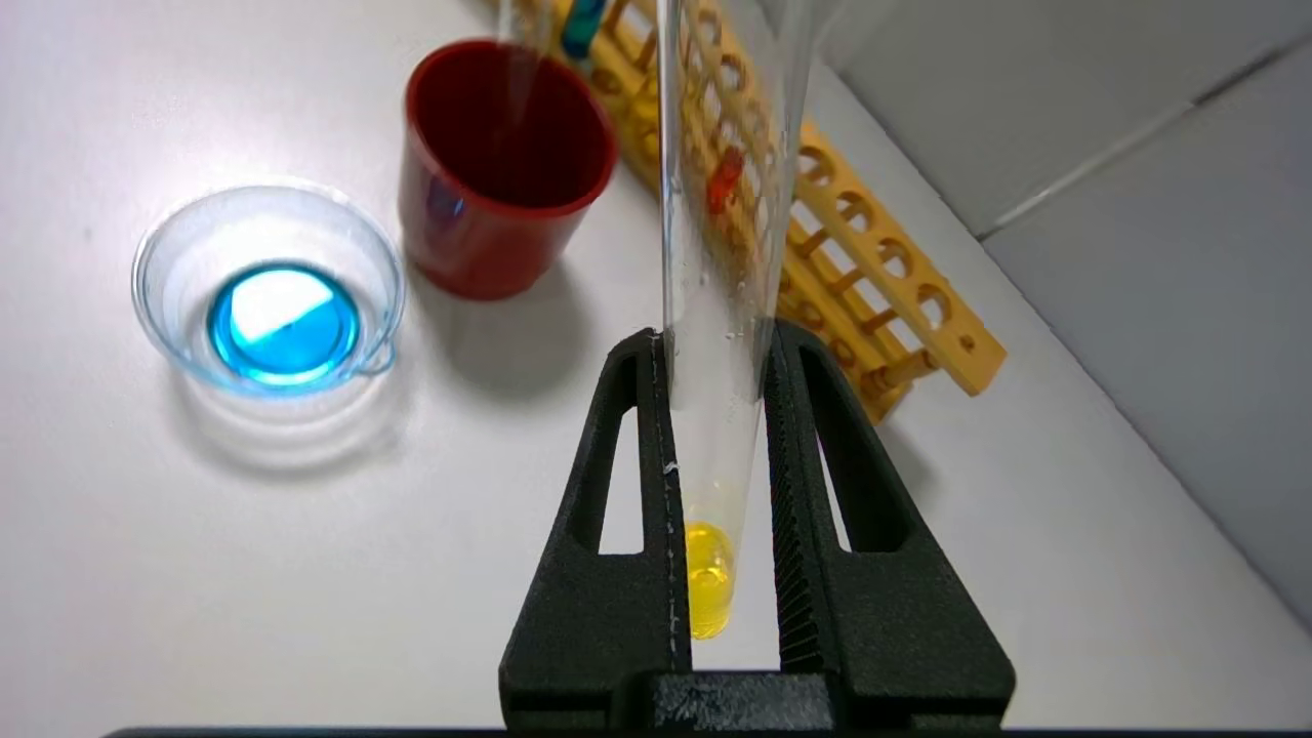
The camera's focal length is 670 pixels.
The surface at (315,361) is 0.0 centimeters above the table.
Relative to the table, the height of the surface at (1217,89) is 16.6 centimeters.
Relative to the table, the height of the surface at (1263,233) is 14.0 centimeters.
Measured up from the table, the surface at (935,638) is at 23.2 centimeters.
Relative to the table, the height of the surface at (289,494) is 0.0 centimeters.
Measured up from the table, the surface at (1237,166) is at 15.1 centimeters.
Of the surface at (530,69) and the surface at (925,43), the surface at (530,69) is higher.
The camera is 29.5 centimeters above the table.
